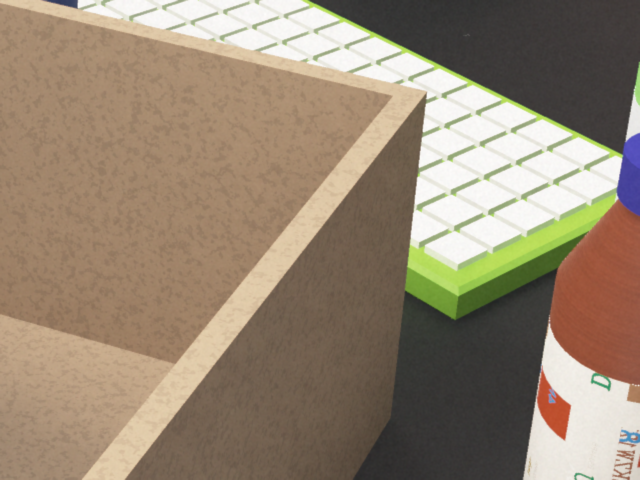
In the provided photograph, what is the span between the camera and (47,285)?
664 millimetres

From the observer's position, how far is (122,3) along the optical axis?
869mm

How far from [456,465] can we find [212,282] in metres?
0.098

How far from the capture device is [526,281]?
0.722m

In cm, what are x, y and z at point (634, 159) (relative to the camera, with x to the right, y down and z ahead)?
(8.3, -2.1, 51.8)

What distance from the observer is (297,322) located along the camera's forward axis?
20.28 inches

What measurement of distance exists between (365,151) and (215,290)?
0.354ft

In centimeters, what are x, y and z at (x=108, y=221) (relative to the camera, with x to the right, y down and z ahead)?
(-6.9, -0.6, 64.2)

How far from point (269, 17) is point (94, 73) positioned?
0.260 meters

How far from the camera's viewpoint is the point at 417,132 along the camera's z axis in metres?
0.587

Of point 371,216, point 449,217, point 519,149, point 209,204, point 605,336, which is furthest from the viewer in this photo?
point 519,149

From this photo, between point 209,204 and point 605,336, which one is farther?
point 209,204

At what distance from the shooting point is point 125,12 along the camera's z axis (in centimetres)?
86.1

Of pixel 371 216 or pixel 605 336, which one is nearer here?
pixel 605 336

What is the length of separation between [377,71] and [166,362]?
0.710ft

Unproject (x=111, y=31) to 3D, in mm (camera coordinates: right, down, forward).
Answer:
(-64, -64, 607)

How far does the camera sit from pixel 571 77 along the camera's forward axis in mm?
878

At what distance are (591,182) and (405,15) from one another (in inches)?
7.56

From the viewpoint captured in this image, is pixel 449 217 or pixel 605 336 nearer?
pixel 605 336

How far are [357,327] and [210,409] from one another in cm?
12.0

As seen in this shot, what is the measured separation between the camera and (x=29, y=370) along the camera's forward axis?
65.1 cm

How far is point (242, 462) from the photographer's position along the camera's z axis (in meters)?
0.499

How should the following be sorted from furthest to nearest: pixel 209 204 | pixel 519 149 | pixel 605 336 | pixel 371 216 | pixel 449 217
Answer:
pixel 519 149
pixel 449 217
pixel 209 204
pixel 371 216
pixel 605 336
